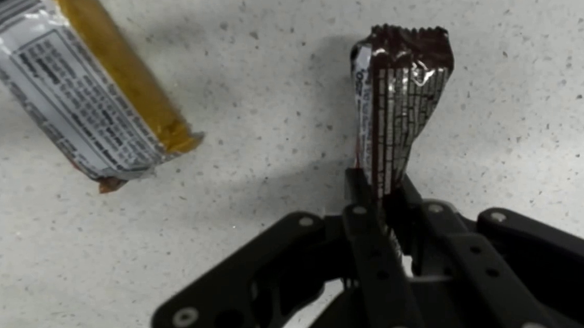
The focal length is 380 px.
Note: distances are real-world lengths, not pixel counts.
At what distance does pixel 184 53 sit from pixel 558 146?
17.6cm

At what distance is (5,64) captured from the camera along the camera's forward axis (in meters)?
0.130

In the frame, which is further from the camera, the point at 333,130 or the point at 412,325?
the point at 333,130

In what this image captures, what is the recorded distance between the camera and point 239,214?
197 millimetres

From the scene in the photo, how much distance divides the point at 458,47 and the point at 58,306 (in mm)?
257

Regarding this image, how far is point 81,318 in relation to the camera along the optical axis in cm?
23.7

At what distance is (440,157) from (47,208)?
0.639ft

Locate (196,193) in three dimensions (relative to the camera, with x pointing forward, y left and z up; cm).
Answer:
(19.0, 4.7, -1.4)

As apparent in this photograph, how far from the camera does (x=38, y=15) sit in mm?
125

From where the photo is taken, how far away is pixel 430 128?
17.1 cm

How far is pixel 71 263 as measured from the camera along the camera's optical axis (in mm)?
214

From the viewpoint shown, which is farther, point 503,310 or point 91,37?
point 91,37

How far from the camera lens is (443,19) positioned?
0.147 meters

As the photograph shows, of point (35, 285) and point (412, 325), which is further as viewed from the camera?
point (35, 285)

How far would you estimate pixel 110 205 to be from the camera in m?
0.194

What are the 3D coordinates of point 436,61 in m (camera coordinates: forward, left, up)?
(0.123, -0.048, 0.034)

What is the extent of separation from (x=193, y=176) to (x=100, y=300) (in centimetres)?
10.7
